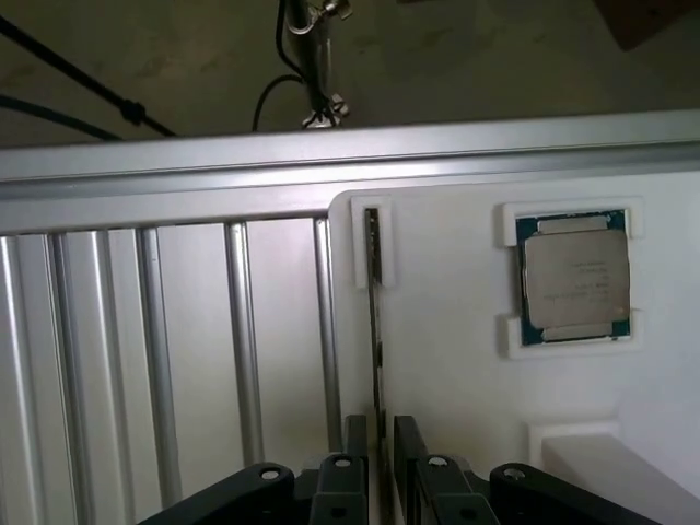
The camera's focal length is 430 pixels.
[INFO] can see the ram: yes
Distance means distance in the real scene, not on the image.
[INFO] line length the point at (278, 231) to the point at (271, 144): 3.8 cm
[INFO] processor chip in view: yes
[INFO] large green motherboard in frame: no
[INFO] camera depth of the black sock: not visible
